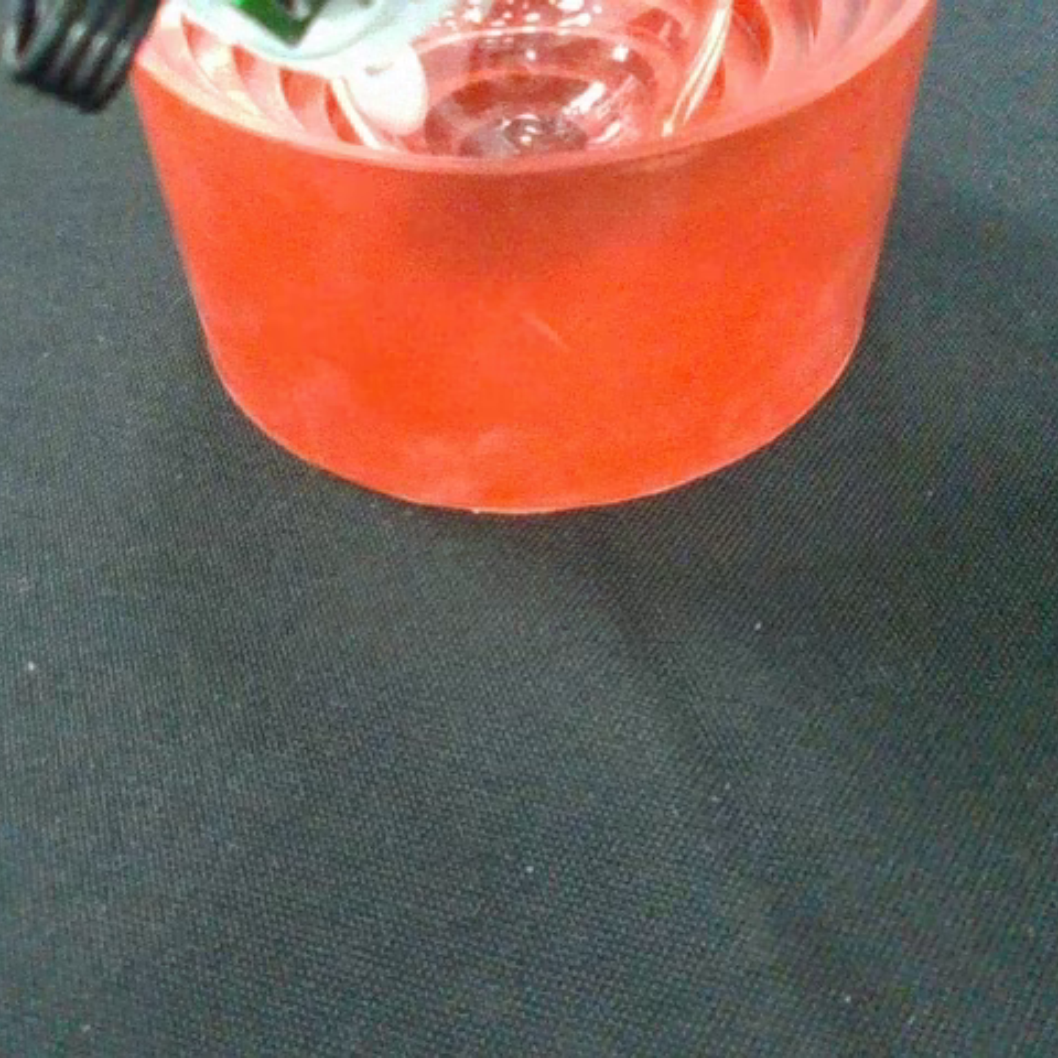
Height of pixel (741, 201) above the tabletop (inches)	1.6
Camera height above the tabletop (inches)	4.9
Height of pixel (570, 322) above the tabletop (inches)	1.2
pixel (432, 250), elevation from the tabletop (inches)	1.5
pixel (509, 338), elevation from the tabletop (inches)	1.1
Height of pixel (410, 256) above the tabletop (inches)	1.5
